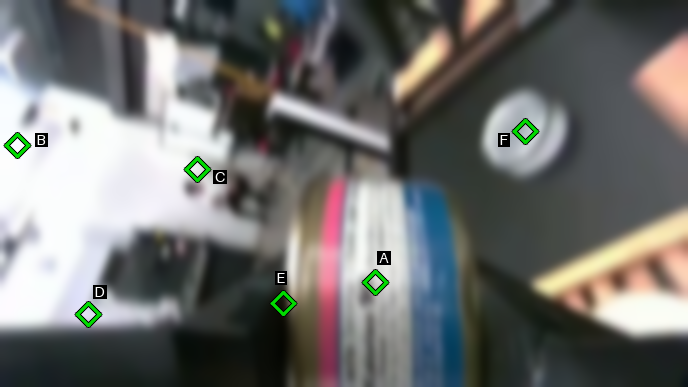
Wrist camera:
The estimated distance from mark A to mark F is 1.1 ft.
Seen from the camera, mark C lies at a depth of 14.7 ft.
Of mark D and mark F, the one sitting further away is mark D.
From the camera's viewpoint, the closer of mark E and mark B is mark E.
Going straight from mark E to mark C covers 15.8 ft.
